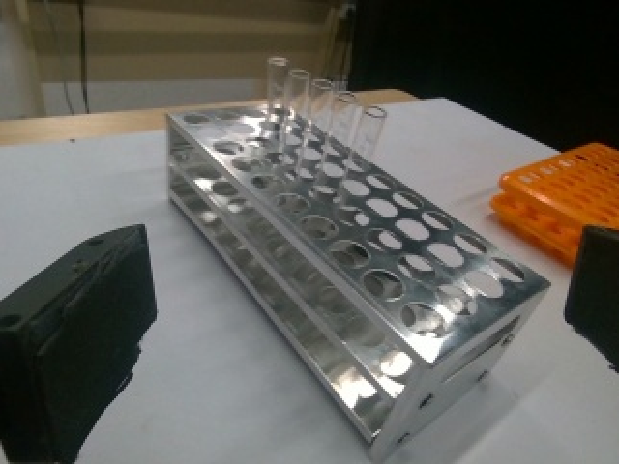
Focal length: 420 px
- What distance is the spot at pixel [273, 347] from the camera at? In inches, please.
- The distance between the lens and the spot at pixel [273, 347] is 9.4 in.
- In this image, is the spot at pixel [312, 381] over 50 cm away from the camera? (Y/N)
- N
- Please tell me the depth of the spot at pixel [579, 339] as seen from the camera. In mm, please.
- The spot at pixel [579, 339] appears at a camera distance of 290 mm.
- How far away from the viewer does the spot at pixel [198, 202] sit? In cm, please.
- In camera coordinates, the spot at pixel [198, 202] has a depth of 30.1 cm.
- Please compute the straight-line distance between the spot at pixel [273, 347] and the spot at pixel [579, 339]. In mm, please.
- The vector from the spot at pixel [273, 347] to the spot at pixel [579, 339] has a length of 216 mm.
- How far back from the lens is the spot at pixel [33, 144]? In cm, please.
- Measured from the camera, the spot at pixel [33, 144] is 37.2 cm away.
